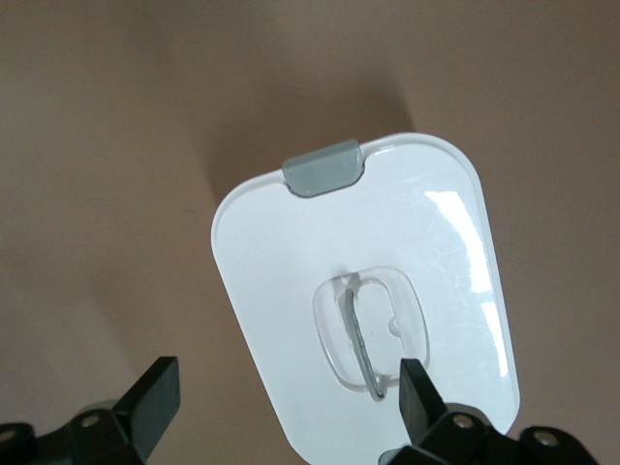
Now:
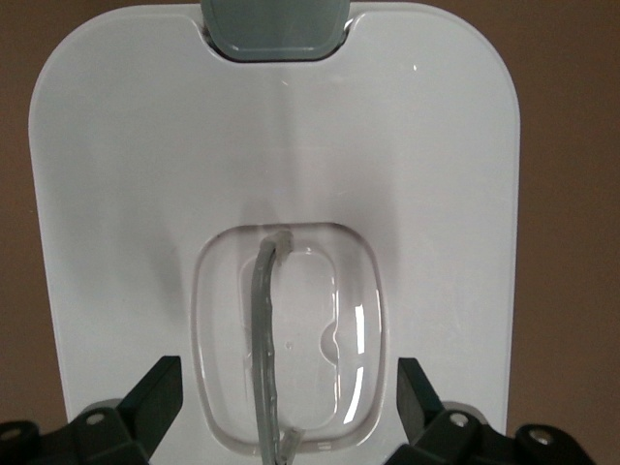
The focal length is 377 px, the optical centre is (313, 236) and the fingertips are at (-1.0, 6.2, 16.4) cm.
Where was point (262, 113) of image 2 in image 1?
[328, 220]
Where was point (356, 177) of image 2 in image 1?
[388, 240]
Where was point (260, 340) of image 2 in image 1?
[355, 334]
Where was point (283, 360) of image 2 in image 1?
[369, 341]
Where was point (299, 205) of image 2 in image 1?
[359, 261]
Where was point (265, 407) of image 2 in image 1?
[366, 367]
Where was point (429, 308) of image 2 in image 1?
[446, 299]
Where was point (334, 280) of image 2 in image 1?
[389, 294]
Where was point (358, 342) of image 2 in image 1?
[410, 323]
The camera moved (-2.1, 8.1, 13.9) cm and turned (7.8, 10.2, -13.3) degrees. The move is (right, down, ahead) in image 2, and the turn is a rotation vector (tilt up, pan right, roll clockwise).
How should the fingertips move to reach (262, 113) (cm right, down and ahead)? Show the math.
In image 1: (328, 220)
Lens distortion: small
With the camera's turn undone = (328, 220) rotated by (-7.8, -10.2, 13.3) degrees = (258, 267)
Parallax in y = 267 - 113 = 154 px
Pixels from centre = 267 - 236 = 31 px
Depth = (focal length · move down - pixels from centre · move ahead) / parallax = (377 · 8.1 - 31 · 13.9) / 154 = (3053.7 - 430.9) / 154 = 2622.8 / 154 = 17.0 cm
Right of the camera = (x - centre x) · depth / focal length = (262 - 313) · 17.0 / 377 = -2.3 cm
Down from the camera = (y - centre y) · depth / focal length = (113 - 236) · 17.0 / 377 = -5.5 cm
Offset = (right, down, depth) - fingertips = (-2.3, -5.5, 17.0) - (-1.0, 6.2, 16.4) = (-1.3, -11.7, 0.6) cm
Is that point where the fingertips would close? no
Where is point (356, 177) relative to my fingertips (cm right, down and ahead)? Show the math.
In image 1: (388, 240)
Lens distortion: small
With the camera's turn undone = (388, 240) rotated by (-7.8, -10.2, 13.3) degrees = (312, 300)
Parallax in y = 300 - 177 = 123 px
Pixels from centre = 300 - 236 = 64 px
Depth = (focal length · move down - pixels from centre · move ahead) / parallax = (377 · 8.1 - 64 · 13.9) / 123 = (3053.7 - 889.6) / 123 = 2164.1 / 123 = 17.6 cm
Right of the camera = (x - centre x) · depth / focal length = (356 - 313) · 17.6 / 377 = 2.0 cm
Down from the camera = (y - centre y) · depth / focal length = (177 - 236) · 17.6 / 377 = -2.8 cm
Offset = (right, down, depth) - fingertips = (2.0, -2.8, 17.6) - (-1.0, 6.2, 16.4) = (3.0, -9.0, 1.2) cm
Is that point where the fingertips would close? no
